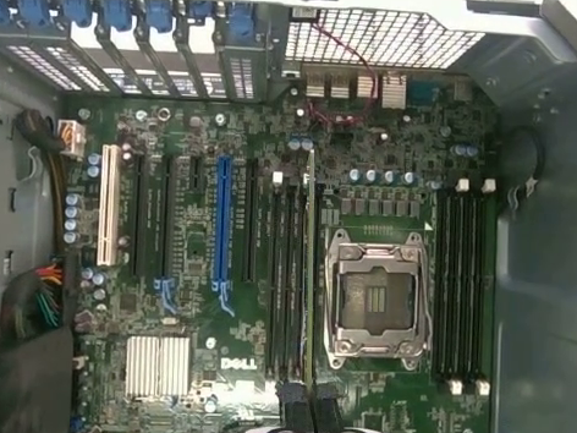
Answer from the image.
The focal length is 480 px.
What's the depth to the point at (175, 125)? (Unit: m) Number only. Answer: 0.357
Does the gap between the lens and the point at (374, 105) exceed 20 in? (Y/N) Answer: N.
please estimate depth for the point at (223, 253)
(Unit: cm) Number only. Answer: 35.0
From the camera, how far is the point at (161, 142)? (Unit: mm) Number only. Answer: 356
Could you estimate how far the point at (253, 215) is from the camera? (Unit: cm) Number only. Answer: 35.6
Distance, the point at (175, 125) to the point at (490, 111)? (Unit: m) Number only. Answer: 0.241
